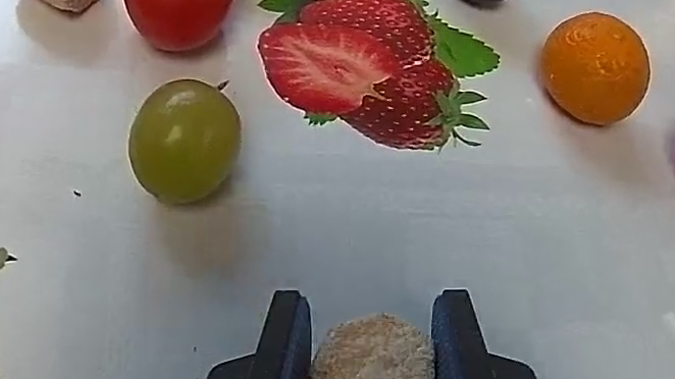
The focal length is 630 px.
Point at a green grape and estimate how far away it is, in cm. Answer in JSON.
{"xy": [187, 125], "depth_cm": 13.1}
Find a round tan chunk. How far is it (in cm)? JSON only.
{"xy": [374, 364], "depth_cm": 10.9}
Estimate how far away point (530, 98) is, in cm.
19.2
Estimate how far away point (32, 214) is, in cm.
13.2
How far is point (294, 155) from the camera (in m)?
0.160
